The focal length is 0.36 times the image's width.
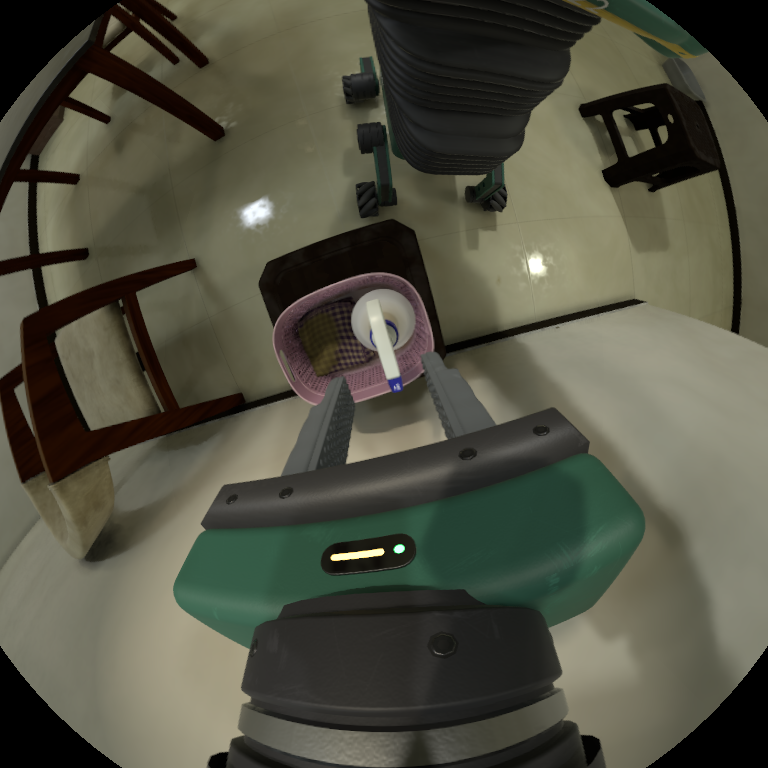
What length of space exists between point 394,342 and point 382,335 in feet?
0.177

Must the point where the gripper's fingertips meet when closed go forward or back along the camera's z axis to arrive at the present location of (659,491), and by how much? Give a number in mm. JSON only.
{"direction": "forward", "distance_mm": 41}

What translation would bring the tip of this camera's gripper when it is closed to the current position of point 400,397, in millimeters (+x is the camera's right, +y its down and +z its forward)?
(41, 37, 548)

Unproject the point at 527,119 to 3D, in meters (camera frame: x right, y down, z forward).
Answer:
(0.265, -0.489, 0.302)

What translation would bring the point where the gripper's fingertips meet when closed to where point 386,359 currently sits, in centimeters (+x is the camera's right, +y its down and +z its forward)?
(0.0, -2.1, 7.6)

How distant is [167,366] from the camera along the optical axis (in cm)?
99.7

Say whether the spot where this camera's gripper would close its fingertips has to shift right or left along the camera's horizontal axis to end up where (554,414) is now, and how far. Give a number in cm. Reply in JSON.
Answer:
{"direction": "right", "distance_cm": 4.6}

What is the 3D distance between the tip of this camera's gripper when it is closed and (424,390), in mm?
555

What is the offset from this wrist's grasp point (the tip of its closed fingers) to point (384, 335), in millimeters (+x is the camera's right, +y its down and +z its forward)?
(-1, -43, 68)

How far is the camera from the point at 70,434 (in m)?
0.299

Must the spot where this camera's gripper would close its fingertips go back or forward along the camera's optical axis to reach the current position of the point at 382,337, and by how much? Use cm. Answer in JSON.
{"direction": "forward", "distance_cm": 6.9}

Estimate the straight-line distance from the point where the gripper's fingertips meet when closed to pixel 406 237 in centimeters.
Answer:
35.0

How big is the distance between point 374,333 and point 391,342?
0.105ft

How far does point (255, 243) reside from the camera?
0.830 metres

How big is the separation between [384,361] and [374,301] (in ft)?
0.198

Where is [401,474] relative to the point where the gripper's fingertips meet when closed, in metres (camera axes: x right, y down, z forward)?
(0.002, 0.024, -0.119)

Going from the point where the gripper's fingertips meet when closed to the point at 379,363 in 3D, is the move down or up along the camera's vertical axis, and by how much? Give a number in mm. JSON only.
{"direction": "up", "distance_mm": 35}

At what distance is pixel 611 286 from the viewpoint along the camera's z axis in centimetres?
87.9

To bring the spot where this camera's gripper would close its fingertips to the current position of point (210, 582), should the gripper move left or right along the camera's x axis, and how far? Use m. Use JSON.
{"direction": "left", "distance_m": 0.042}

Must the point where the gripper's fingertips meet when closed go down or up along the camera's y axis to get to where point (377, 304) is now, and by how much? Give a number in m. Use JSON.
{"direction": "up", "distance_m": 0.074}
